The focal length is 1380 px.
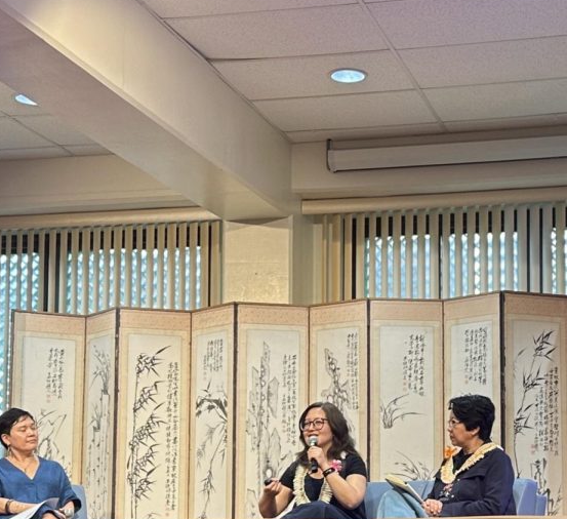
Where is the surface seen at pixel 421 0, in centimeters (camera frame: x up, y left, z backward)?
(122, -65, -651)

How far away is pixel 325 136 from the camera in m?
8.90

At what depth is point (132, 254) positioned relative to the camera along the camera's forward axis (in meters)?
9.61

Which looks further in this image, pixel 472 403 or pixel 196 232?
pixel 196 232

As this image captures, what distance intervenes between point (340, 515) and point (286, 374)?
85.8 inches

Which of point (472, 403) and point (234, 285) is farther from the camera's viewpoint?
point (234, 285)

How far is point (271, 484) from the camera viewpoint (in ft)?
21.1

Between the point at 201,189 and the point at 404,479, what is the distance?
2094mm

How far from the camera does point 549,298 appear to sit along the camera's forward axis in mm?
7784

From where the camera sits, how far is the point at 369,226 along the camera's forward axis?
926 cm

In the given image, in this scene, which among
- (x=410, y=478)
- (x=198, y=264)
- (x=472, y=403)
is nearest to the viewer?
(x=472, y=403)

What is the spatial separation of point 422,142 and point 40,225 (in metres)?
2.76

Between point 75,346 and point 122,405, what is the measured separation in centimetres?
53

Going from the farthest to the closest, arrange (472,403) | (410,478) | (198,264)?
(198,264) > (410,478) > (472,403)

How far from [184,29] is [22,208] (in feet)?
9.69

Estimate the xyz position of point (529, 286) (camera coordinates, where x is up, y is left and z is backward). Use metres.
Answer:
(-0.17, -1.57, -8.76)

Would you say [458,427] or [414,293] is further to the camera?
[414,293]

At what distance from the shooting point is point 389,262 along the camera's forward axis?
9.18m

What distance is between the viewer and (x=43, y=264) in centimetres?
978

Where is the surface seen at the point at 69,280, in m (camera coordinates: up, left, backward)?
(-0.15, 1.48, -9.71)

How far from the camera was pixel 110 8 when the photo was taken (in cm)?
645

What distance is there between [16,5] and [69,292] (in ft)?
13.9

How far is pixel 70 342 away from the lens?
8.48 metres
